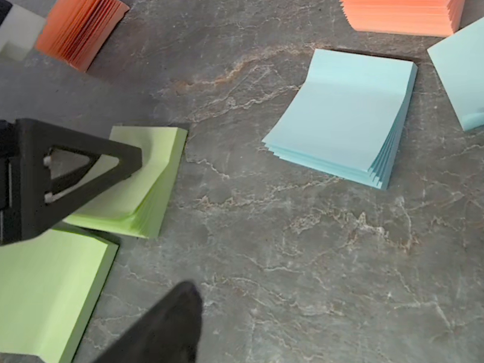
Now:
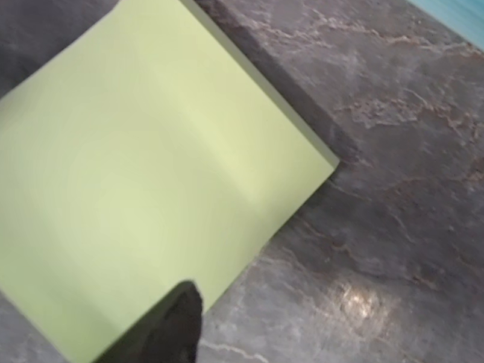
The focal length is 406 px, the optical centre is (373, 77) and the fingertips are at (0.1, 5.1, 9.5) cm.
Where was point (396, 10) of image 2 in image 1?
[304, 172]
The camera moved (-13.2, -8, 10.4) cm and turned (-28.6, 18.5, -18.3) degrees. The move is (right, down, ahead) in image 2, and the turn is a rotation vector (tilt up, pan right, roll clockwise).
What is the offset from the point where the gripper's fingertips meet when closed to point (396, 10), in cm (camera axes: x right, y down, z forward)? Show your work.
Same point in image 1: (304, 172)
Lens distortion: small
With the camera's turn undone = (304, 172) rotated by (28.6, -18.5, 18.3) degrees = (155, -90)
Shift in x = 155 − 396 = -241 px
Pixels from centre = 155 − 373 = -218 px
Depth = (focal length × move right − pixels from centre × move ahead) / shift = (406 × (-13.2) − (-218) × 10.4) / (-241) = (-5359.2 − (-2267.2)) / (-241) = -3092 / (-241) = 12.8 cm
Right of the camera = (x − centre x) × depth / focal length = (396 − 373) × 12.8 / 406 = 0.7 cm
Down from the camera = (y − centre y) × depth / focal length = (10 − 77) × 12.8 / 406 = -2.1 cm
Offset = (right, down, depth) − fingertips = (0.7, -2.1, 12.8) − (0.1, 5.1, 9.5) = (0.6, -7.2, 3.3) cm
Between the fingers? no
